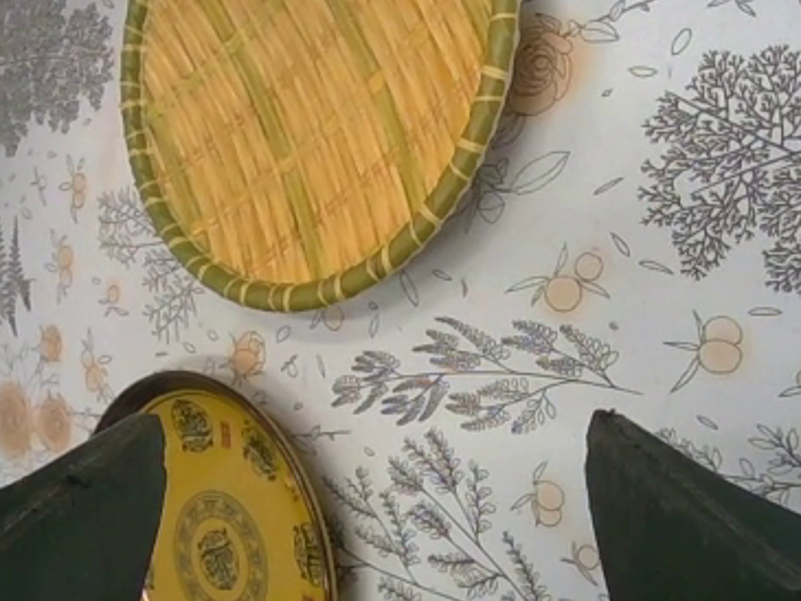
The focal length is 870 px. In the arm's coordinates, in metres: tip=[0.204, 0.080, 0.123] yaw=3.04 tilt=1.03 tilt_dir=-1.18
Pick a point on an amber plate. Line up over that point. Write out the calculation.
Amber plate: pixel (229, 573)
Going straight down, the gripper lands at: (636, 384)
Gap right in the picture ~ -0.163 m
Gap up in the picture ~ -0.083 m
Picture right, in the arm's axes = (cos(yaw), sin(yaw)) = (cos(3.04), sin(3.04)) = (-0.995, 0.101)
Picture up, in the arm's axes = (-sin(yaw), cos(yaw)) = (-0.101, -0.995)
Move = gap right * picture right + gap up * picture up = -0.163 * (-0.995, 0.101) + (-0.083) * (-0.101, -0.995) = (0.171, 0.066) m
Target = tip + move = (0.204, 0.080) + (0.171, 0.066) = (0.375, 0.146) m
Length of the move = sqrt(0.171**2 + 0.066**2) = 0.183 m
Lined up before the move (within 0.02 m)? 0.183 >= 0.02, so no
